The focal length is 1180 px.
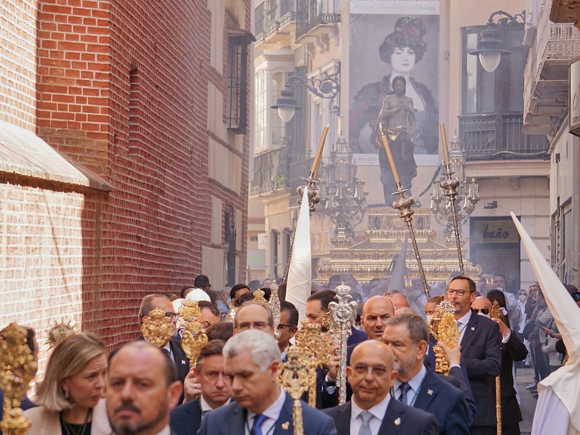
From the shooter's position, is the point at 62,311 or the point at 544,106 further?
the point at 544,106

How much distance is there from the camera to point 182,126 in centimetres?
1716

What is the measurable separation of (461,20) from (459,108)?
3416 mm

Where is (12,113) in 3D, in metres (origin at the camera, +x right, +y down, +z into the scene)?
(-2.50, -0.94, 10.62)

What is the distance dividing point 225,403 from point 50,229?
5.07 metres

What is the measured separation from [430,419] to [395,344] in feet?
2.89

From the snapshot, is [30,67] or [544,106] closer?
[30,67]

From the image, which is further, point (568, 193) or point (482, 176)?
point (482, 176)

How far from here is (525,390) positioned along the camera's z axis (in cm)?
1900

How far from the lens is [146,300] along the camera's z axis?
29.2 feet

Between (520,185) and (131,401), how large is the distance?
3679 cm

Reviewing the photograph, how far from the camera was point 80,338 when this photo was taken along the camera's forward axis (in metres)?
5.09

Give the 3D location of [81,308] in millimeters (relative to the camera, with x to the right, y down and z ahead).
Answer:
(-2029, 885, 11445)

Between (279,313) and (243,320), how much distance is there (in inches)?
72.4

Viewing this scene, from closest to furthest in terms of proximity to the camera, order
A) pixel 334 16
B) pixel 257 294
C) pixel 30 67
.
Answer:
pixel 257 294, pixel 30 67, pixel 334 16

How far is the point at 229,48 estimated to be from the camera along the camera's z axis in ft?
76.8

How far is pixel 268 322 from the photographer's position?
6.98m

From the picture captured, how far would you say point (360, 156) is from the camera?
45657 millimetres

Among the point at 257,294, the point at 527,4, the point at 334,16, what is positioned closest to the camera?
the point at 257,294

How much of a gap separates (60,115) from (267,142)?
137 ft

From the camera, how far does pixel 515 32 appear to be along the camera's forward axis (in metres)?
42.5

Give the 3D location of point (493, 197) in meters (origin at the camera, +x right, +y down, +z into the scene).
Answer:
(6.89, -0.68, 39.94)

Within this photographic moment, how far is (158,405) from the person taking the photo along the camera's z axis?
4203 millimetres
